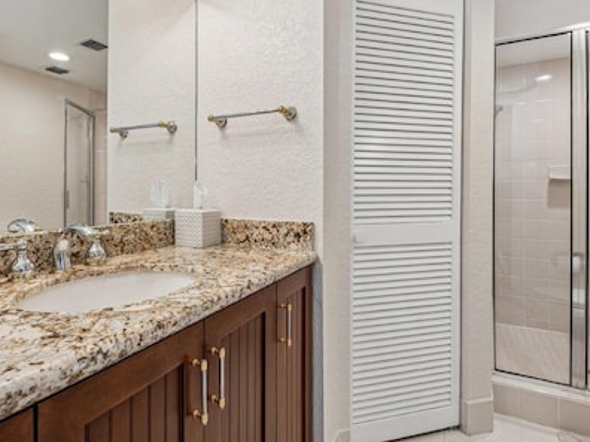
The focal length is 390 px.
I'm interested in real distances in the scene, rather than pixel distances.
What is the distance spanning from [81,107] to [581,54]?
98.9 inches

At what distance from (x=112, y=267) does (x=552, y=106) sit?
2.46 m

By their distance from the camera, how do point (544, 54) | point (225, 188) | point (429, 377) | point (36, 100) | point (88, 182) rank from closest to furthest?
point (36, 100) → point (88, 182) → point (225, 188) → point (429, 377) → point (544, 54)

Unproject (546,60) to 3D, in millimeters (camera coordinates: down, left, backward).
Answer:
(-923, -1410, -2273)

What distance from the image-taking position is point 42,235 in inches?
41.9

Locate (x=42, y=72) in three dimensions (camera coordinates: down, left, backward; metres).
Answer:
(-0.45, 0.77, -1.09)

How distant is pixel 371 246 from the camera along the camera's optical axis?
171 centimetres

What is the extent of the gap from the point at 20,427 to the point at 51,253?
30.4 inches

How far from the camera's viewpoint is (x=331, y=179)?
4.85 ft

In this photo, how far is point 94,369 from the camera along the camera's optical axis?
525 mm

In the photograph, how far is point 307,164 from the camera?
1427 mm

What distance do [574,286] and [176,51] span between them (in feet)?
7.86

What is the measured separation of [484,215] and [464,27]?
873mm

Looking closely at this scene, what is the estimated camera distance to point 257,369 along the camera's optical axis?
1.05 metres

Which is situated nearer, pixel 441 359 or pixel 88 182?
pixel 88 182

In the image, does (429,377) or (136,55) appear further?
(429,377)

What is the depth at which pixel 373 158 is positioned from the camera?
1.67 metres

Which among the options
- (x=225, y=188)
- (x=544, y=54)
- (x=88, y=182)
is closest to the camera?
(x=88, y=182)

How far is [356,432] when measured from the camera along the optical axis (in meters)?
1.74

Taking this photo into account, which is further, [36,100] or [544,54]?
[544,54]

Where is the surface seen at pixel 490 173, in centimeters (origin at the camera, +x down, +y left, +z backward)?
(-23, -89, -185)

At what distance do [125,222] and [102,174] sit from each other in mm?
196

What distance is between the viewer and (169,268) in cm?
114
